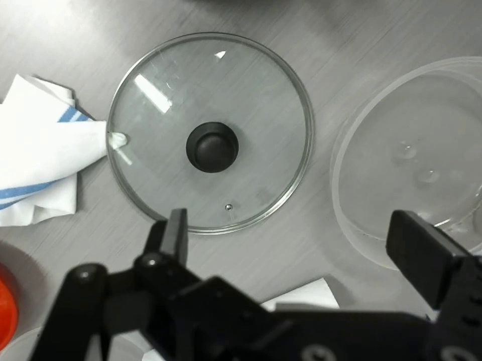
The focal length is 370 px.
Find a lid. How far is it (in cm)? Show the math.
Pixel: (257, 100)
Endpoints: (113, 97), (306, 166)
Apparent size = sqrt((306 - 113)^2 + (166 - 97)^2) = 205 px
True size ≈ 24.5 cm
Depth = focal length * true size / apparent size = 370 * 24.5 / 205 = 44.2 cm
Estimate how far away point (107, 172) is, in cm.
45.1
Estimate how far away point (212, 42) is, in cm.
40.8
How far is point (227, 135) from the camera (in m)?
0.40
